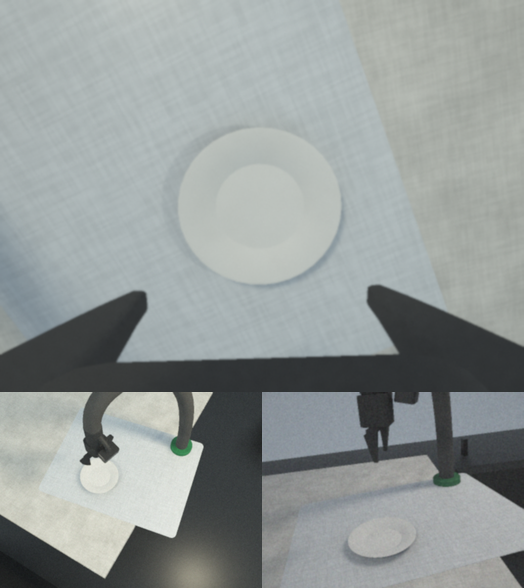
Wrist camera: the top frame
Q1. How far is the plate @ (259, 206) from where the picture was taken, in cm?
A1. 29.1 centimetres or so.

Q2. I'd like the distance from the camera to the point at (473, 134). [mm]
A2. It's 285 millimetres away.

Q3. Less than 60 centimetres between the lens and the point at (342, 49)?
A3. yes

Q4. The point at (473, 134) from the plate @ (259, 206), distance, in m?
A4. Close to 0.214 metres.

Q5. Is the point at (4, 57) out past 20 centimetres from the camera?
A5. yes

